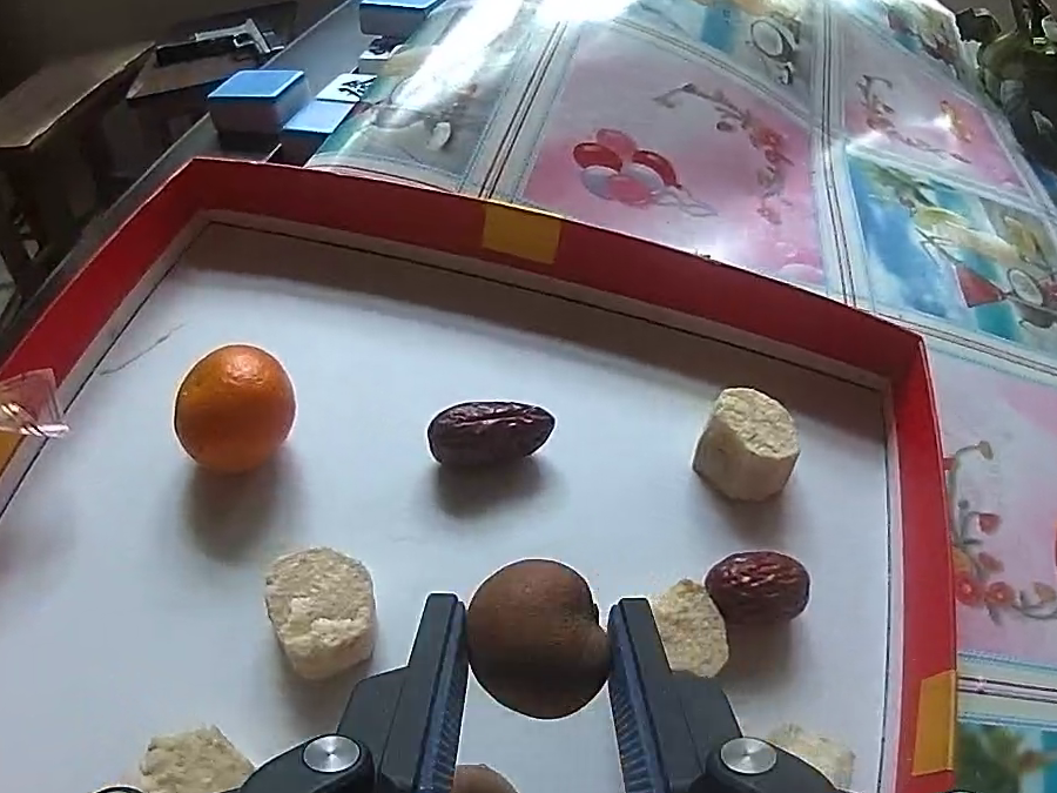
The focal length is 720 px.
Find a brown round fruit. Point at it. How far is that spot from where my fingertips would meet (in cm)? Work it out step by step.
Where the fingertips would meet: pixel (532, 639), depth ≈ 13.1 cm
Brown round fruit: pixel (532, 624), depth ≈ 11.0 cm
Forward = object depth − fingertip depth = 11.0 − 13.1 = -2.1 cm
Right of the fingertips ≈ 0.0 cm
Down from the fingertips ≈ -0.8 cm
Total distance = √(forward² + right² + down²) = √((-2.1)² + 0.0² + (-0.8)²) = 2.2 cm
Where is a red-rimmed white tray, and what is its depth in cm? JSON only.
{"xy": [62, 603], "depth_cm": 15.8}
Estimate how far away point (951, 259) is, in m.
0.287
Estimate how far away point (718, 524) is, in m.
0.192
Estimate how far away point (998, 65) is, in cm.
39.6
